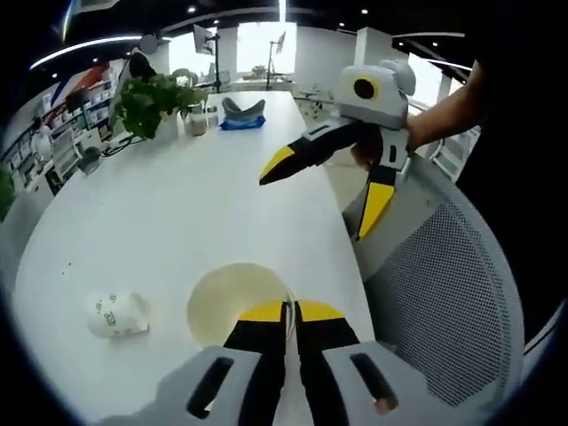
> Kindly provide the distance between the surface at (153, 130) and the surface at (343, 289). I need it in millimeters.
746 mm.
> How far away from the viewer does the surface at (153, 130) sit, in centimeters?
50.4 cm.
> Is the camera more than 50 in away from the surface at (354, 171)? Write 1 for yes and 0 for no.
1
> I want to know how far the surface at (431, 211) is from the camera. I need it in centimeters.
21.8 cm.
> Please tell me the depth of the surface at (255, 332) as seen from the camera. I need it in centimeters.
7.1 cm.
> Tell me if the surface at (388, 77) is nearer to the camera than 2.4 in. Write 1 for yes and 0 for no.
0
